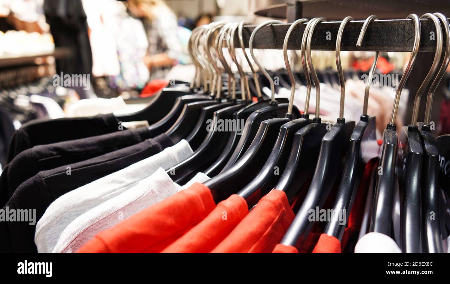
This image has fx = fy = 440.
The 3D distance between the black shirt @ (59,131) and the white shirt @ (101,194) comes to 9.6 inches.
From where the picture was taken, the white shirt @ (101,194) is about 19.6 inches away.
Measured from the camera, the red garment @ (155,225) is 15.4 inches away.
